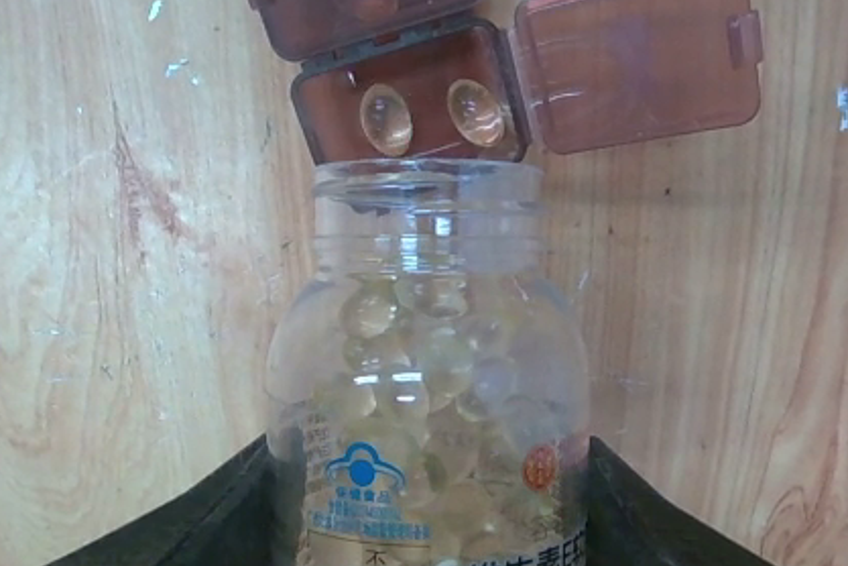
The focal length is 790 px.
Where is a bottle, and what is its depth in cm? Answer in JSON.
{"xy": [426, 375], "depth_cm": 10.4}
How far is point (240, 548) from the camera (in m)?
0.110
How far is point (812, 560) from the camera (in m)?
0.222
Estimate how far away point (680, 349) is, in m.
0.190
